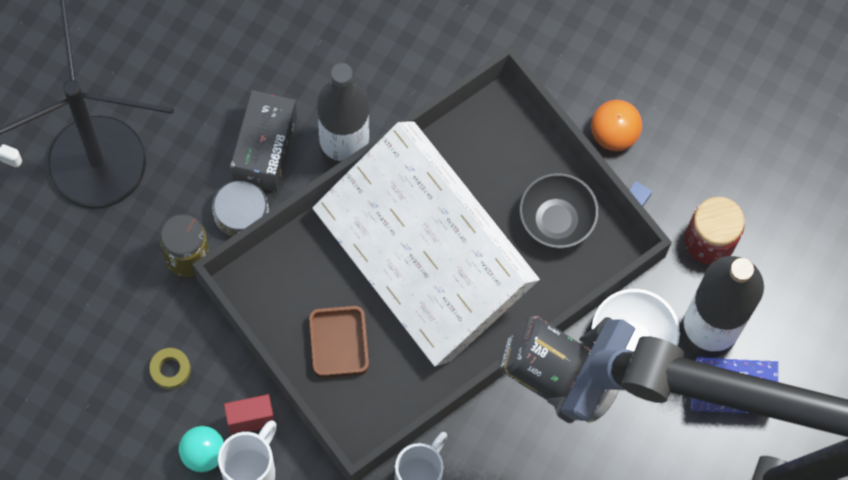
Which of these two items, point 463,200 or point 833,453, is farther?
point 463,200

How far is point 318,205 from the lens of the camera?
3270mm

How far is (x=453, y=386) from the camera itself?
3.236m

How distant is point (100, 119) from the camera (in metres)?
3.347

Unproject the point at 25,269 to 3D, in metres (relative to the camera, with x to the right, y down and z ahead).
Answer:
(-0.609, 0.045, 3.282)

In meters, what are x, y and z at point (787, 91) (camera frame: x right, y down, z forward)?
(0.576, -0.235, 3.403)

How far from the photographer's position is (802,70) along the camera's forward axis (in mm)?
3415

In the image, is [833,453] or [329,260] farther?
[329,260]

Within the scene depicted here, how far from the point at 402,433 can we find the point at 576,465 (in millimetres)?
273

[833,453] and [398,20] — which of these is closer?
[833,453]

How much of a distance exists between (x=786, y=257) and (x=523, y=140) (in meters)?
0.446

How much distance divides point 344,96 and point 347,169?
0.194 m

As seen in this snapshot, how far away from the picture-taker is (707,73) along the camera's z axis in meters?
3.409

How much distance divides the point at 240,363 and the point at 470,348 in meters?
0.348

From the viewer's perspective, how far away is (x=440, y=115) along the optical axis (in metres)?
3.362

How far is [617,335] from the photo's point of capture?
109.51 inches

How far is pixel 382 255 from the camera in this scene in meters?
3.227

